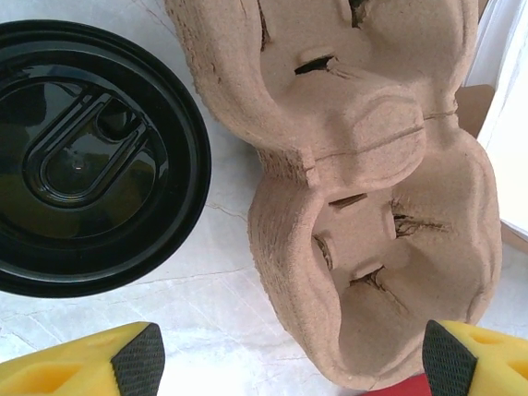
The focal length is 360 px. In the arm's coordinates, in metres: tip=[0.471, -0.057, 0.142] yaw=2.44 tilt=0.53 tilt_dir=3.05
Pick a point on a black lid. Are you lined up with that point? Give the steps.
Black lid: pixel (105, 156)
Spot straight below the gripper: (198, 236)
Error right in the picture ≈ -0.042 m
Error up in the picture ≈ 0.046 m
Picture right, in the arm's axes = (cos(yaw), sin(yaw)) = (cos(2.44), sin(2.44)) = (-0.764, 0.645)
Picture up, in the arm's axes = (-sin(yaw), cos(yaw)) = (-0.645, -0.764)
Move = error right × picture right + error up × picture up = -0.042 × (-0.764, 0.645) + 0.046 × (-0.645, -0.764) = (0.002, -0.062) m
Target = tip + move = (0.471, -0.057) + (0.002, -0.062) = (0.473, -0.119) m
Length of the move = √(0.002² + (-0.062)²) = 0.062 m
Lined up (within 0.02 m)? 0.062 ≥ 0.02, so no
